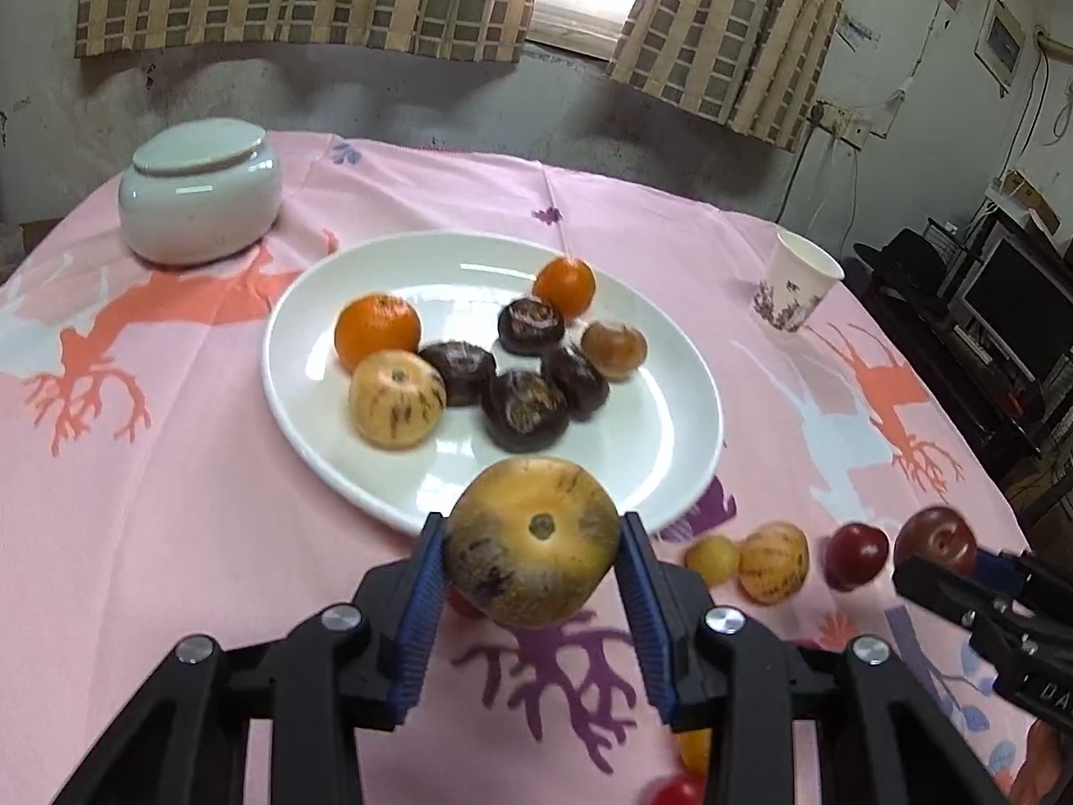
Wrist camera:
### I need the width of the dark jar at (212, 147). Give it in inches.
This image doesn't seem to have a dark jar in it.

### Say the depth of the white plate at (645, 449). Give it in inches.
10.9 inches

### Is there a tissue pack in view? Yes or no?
No

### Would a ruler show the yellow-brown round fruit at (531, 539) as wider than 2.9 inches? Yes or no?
No

